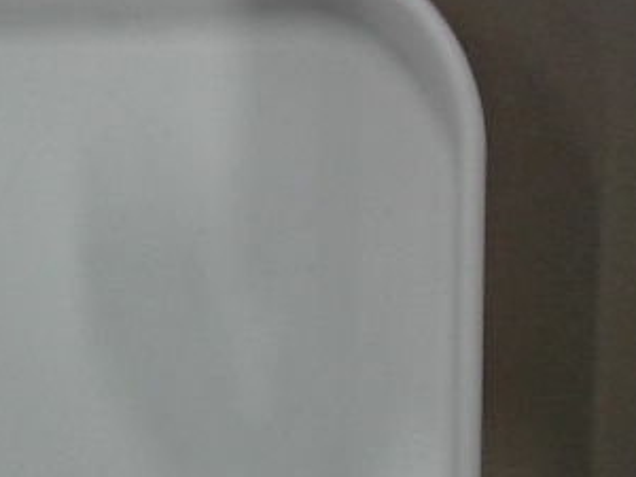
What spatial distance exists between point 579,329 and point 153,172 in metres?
0.087

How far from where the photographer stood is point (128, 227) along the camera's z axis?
0.652ft

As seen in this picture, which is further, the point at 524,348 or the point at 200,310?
the point at 200,310

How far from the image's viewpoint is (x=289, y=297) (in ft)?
0.613

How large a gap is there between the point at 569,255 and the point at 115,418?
98 mm

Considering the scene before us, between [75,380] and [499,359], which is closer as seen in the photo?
[499,359]

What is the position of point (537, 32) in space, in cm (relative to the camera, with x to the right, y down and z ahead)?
(3.8, -3.5, 16.6)

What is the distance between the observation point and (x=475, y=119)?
0.542 feet

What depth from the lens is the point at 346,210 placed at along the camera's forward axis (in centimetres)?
18.1

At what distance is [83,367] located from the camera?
20.5 cm

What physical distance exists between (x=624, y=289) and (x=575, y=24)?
1.81 inches

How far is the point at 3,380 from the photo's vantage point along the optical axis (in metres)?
0.212

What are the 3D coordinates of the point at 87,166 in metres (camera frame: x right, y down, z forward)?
(-0.046, -0.014, 0.201)

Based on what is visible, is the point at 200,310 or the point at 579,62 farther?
the point at 200,310

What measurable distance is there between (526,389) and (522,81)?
0.054 meters

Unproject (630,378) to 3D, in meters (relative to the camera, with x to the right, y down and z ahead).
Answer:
(0.054, 0.024, 0.165)

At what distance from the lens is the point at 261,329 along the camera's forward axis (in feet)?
0.621

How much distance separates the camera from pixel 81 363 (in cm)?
20.5

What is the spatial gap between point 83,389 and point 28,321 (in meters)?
0.019

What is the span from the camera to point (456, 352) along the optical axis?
174mm
